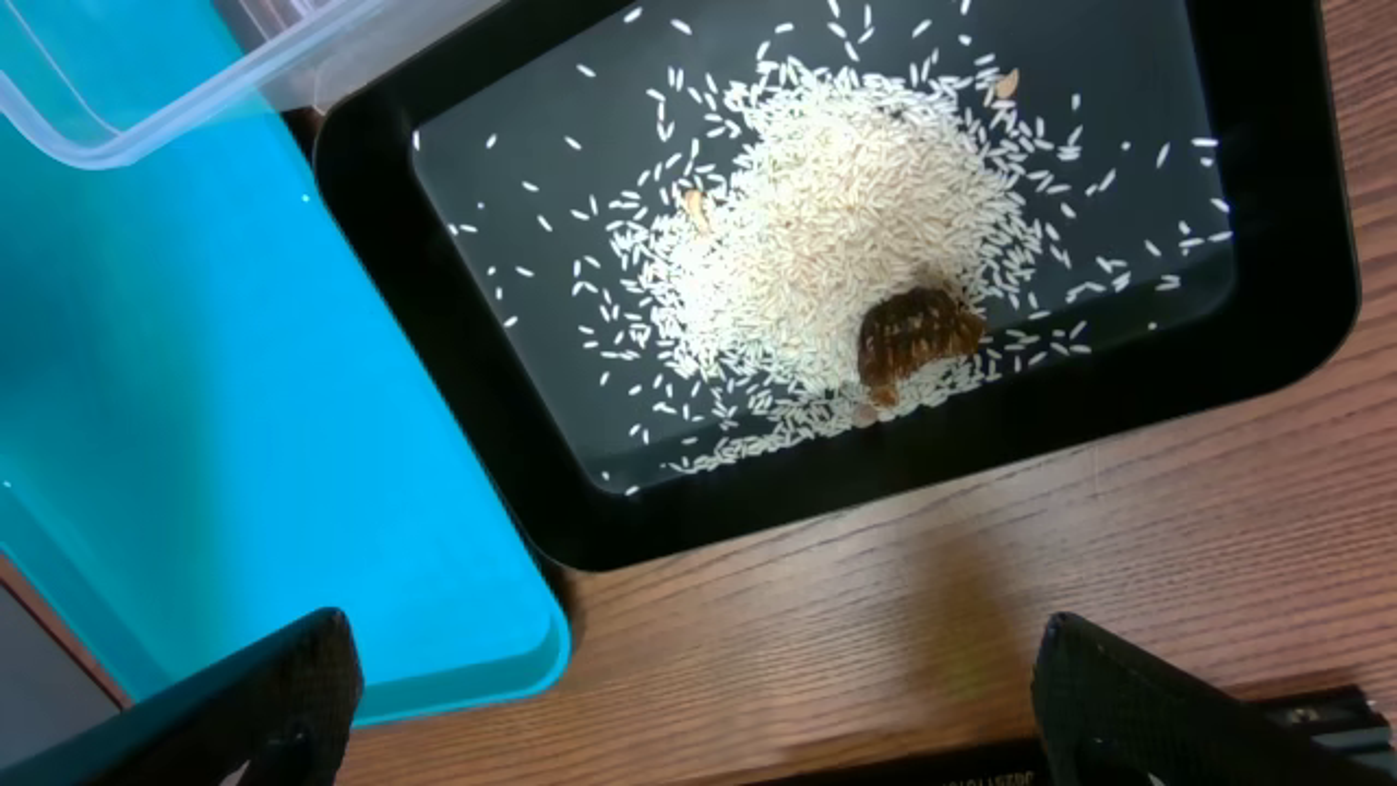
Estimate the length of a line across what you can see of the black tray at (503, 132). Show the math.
Physical span ≈ 28.0 cm
Edges: (402, 327), (1328, 80)
Span in pixels = sqrt((1328 - 402)^2 + (327 - 80)^2) = 958 px
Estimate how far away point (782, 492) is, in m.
0.27
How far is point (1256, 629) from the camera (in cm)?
27.5
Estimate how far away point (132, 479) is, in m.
0.36
